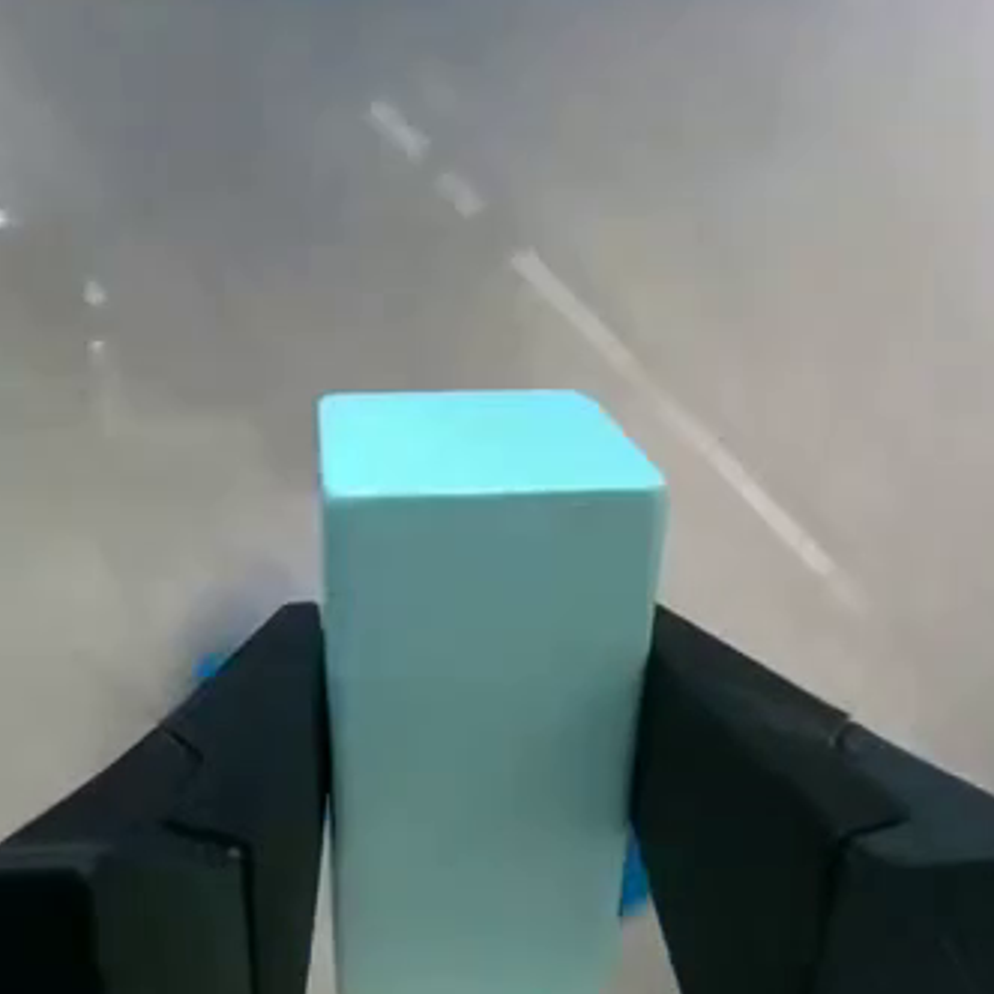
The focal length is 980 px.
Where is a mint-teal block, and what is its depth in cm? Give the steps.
Position in the image: (489, 678)
Edge pixels: (332, 705), (640, 699)
Size in pixels = sqrt((640 - 332)^2 + (705 - 699)^2) = 308 px
True size: about 2.9 cm
Depth = focal length * true size / size in pixels = 980 * 2.9 / 308 = 9.2 cm
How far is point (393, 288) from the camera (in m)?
0.184
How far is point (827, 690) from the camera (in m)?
0.230
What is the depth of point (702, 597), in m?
0.217
